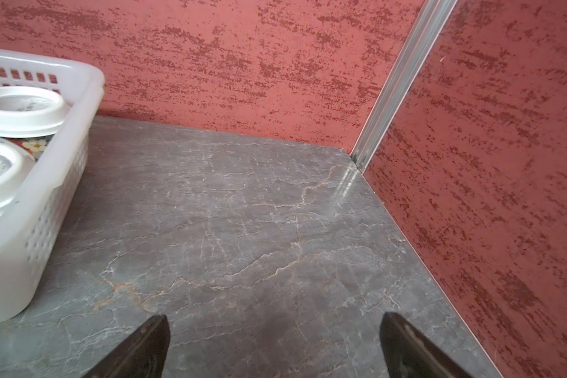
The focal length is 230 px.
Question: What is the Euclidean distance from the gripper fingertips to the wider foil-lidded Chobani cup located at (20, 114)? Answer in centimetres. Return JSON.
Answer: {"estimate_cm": 27.7}

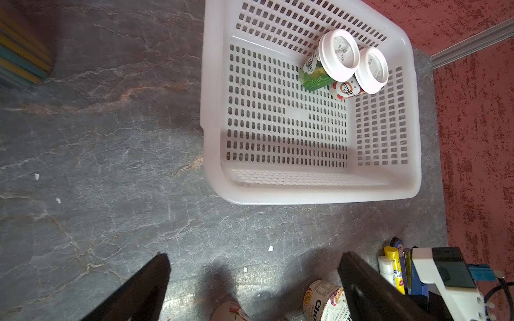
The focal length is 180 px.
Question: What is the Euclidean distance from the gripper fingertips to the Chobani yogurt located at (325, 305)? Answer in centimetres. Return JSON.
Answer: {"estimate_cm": 24.6}

